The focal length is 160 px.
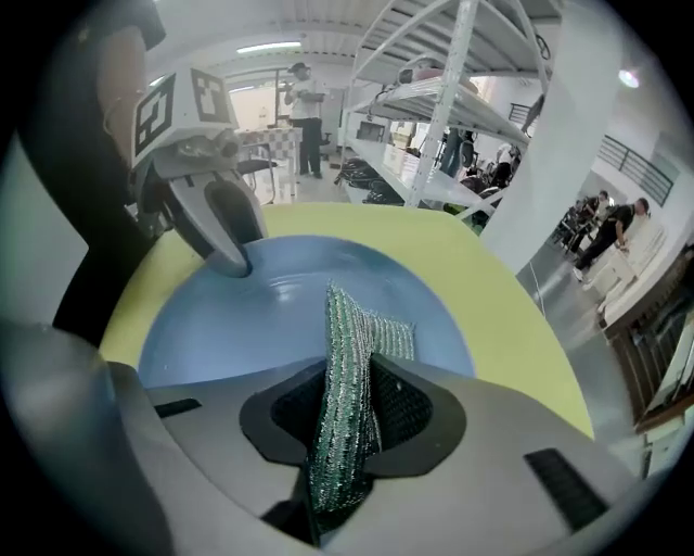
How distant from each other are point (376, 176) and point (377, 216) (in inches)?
65.63

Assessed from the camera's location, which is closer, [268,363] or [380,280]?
[268,363]

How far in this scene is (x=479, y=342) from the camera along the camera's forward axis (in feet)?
0.49

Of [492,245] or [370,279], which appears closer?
[370,279]

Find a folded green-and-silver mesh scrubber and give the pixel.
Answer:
[352, 325]

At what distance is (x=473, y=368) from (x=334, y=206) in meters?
0.30

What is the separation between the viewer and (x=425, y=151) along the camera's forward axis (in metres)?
0.44

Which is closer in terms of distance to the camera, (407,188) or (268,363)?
(268,363)

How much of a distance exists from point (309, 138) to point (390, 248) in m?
2.90

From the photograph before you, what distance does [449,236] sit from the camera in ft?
0.91

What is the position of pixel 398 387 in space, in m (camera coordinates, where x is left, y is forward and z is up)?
(-0.024, 0.077, -0.059)

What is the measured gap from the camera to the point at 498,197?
583 millimetres

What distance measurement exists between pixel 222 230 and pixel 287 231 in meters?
0.12

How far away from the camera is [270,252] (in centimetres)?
15.9

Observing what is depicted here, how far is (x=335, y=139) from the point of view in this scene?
3.20 meters

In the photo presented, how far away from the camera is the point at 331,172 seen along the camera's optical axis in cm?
253.3

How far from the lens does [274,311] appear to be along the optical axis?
14.6cm

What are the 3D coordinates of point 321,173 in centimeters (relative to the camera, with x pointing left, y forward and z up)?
(54.3, 246.0, 174.6)
